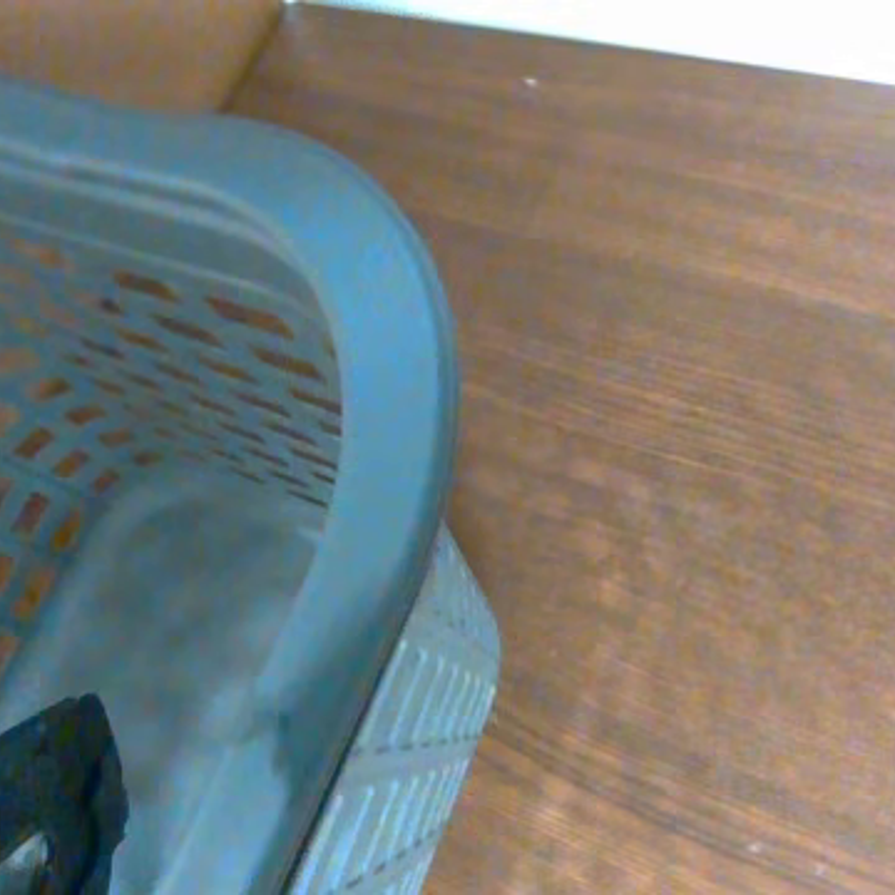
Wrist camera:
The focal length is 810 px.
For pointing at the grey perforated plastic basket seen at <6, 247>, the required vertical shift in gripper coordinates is up.
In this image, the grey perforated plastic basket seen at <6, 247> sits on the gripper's left.
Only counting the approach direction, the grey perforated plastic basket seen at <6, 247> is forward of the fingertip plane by 160 mm.
